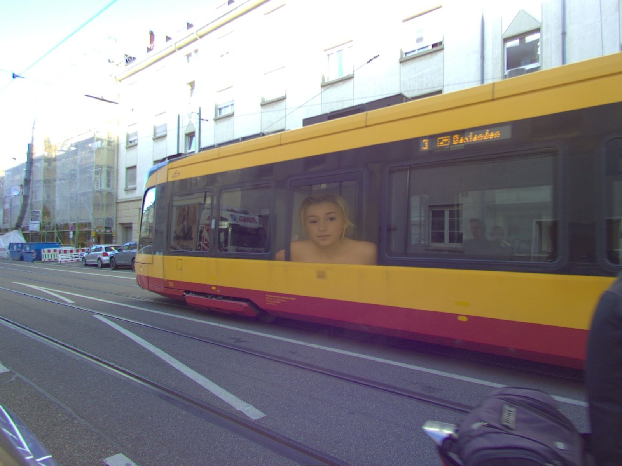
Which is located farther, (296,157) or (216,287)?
(216,287)

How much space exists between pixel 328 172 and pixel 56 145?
146ft

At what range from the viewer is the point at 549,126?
3.87 m

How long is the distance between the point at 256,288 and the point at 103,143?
30367mm

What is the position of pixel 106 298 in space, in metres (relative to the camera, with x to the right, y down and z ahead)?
(-5.43, 1.70, 10.45)

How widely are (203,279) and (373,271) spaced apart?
3.84 m

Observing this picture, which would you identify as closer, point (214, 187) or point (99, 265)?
point (214, 187)

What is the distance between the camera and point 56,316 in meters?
7.93

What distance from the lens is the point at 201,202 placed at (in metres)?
8.53

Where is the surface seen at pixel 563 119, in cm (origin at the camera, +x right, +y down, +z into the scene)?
(250, -109, 378)

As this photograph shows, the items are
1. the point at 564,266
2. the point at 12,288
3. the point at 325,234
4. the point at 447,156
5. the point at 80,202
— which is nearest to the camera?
the point at 564,266

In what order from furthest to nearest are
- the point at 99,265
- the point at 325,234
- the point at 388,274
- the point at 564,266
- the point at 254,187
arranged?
the point at 99,265, the point at 254,187, the point at 325,234, the point at 388,274, the point at 564,266

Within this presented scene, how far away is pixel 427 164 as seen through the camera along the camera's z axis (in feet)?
15.6

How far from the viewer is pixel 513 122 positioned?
4.14 m

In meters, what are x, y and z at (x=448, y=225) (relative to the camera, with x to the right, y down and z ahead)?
(2.23, -0.13, 6.26)

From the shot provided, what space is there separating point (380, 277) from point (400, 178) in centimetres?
128

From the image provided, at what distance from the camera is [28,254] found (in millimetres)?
32086

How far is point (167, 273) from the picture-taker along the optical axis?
8.54 metres

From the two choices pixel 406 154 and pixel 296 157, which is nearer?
pixel 406 154

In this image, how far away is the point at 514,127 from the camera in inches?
163

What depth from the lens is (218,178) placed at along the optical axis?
7322mm

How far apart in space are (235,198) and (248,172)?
528mm

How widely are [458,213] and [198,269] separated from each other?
4.96m
